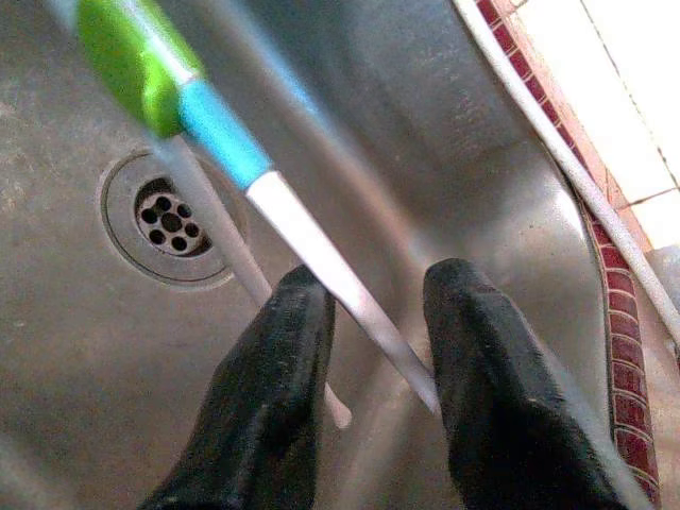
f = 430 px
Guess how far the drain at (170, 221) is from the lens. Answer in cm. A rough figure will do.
25 centimeters
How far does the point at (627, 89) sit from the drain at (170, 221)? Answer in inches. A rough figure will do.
13 inches
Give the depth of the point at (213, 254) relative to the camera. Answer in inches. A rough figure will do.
10 inches
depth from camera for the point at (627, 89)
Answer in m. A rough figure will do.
0.32 meters
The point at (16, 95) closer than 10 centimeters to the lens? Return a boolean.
false
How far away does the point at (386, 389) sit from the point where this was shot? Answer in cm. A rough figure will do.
29 centimeters
